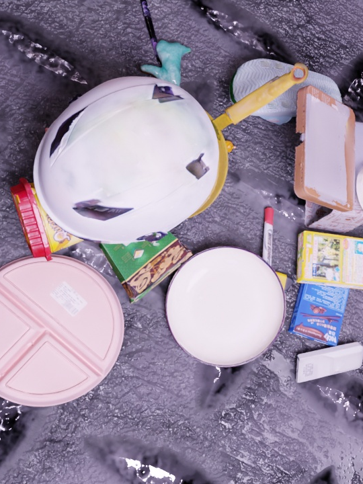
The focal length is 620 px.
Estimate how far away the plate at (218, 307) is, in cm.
99.2
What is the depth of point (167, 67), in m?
1.057
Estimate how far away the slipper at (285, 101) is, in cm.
111.7
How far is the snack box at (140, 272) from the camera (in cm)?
93.9
